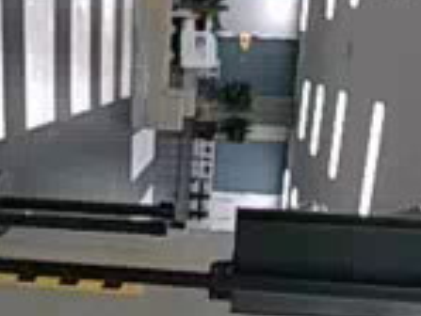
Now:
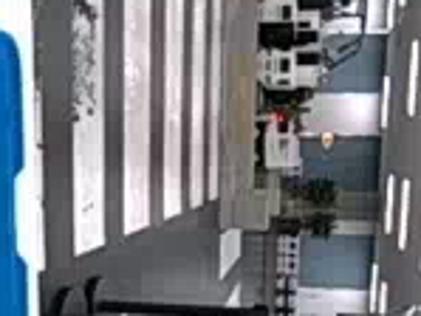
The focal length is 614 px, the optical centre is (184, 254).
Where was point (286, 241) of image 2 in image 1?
[202, 145]
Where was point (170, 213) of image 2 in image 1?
[78, 108]
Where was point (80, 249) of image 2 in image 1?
out of view
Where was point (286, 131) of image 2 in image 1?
[204, 29]
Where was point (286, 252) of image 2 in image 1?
[201, 156]
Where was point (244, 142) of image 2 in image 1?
[159, 38]
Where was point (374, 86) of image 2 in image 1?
out of view
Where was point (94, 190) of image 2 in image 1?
out of view
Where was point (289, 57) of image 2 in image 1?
out of view
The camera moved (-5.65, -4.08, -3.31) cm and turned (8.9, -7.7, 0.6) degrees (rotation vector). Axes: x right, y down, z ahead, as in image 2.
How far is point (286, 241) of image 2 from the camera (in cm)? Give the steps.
In image 1: (202, 145)
Lens distortion: small
Without the rotation = (202, 145) rotated by (-8.9, 7.7, -0.6) degrees = (284, 240)
Shift in x = 284 - 286 = -2 px, too small to triangulate
Depth ≈ 1220.1 cm
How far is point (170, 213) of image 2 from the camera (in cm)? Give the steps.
In image 1: (78, 108)
Lens distortion: small
Without the rotation = (78, 108) rotated by (-8.9, 7.7, -0.6) degrees = (162, 208)
Shift in x = 162 - 170 = -8 px, too small to triangulate
Depth ≈ 460.1 cm
